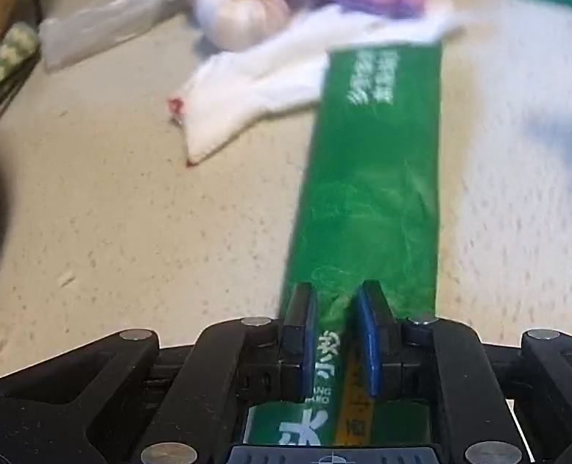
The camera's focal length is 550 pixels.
Tell me the distance between the camera and point (450, 46). I need it in m. Just the number.
0.269
Could you estimate how much farther point (235, 181) is from the camera than point (341, 290) (m)? Just the number.
0.090
What's the z-distance of point (556, 212) from the camera (m)? Just the number.
0.190
How far does point (78, 270) lie from the point of view of this shot (m)? Just the number.
0.238
At what distance from the camera does point (535, 194) appear (m)? Just the number.
0.197
Find the real distance, not the image one, between point (59, 212) and point (535, 194). I need it in m. Just the number.
0.225
